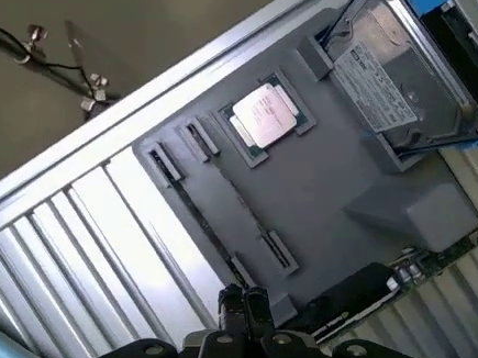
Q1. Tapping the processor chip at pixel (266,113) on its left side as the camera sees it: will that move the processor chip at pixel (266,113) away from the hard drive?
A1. No

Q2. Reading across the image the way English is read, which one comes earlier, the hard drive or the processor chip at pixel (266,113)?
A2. The processor chip

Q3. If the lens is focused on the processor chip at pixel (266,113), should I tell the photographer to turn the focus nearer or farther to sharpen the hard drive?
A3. Nearer

